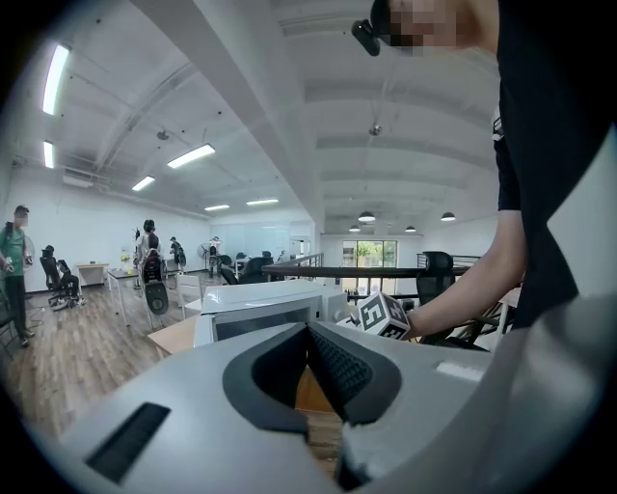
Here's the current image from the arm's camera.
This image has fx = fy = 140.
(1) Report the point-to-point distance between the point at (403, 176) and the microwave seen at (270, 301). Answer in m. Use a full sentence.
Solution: The point at (403, 176) and the microwave seen at (270, 301) sit about 5.17 metres from each other.
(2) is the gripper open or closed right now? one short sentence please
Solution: the gripper looks closed, with its tips together.
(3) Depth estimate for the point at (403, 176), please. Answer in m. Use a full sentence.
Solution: The distance from the camera to the point at (403, 176) is 3.80 metres.
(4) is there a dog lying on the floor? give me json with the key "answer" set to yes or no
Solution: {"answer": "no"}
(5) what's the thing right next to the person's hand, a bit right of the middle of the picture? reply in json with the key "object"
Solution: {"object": "black and white patterned cube"}
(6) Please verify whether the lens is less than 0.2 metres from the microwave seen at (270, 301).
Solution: no
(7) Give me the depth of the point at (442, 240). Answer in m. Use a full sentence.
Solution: From the viewpoint of this photo, the point at (442, 240) is 4.52 metres away.
